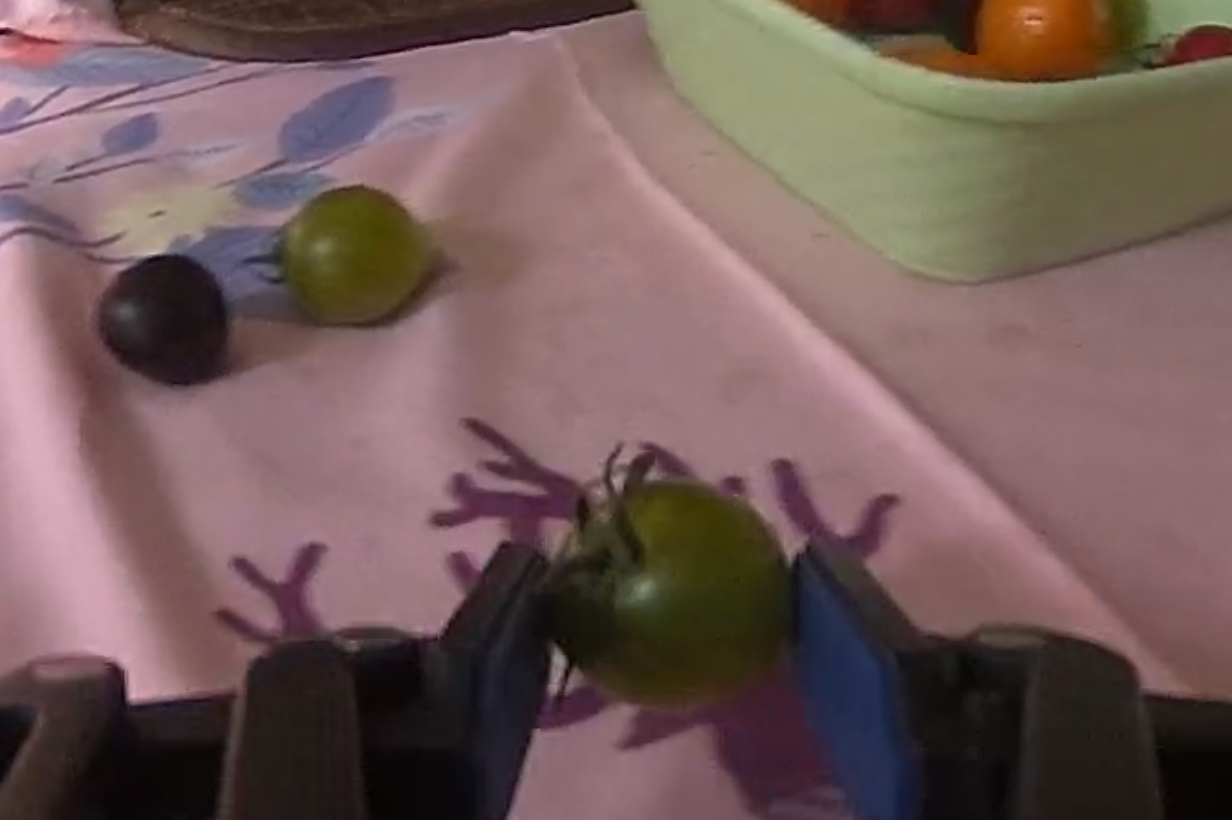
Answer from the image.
Operator: If the green tomato at pixel 357,251 is towed to the left on screen, is it being pulled toward the orange tomato at pixel 1038,28?
Robot: no
Operator: Suppose a tracker confused the two and placed the orange tomato at pixel 1038,28 at the green tomato at pixel 357,251's location. In the image, is its error toward the right or left?
Robot: left
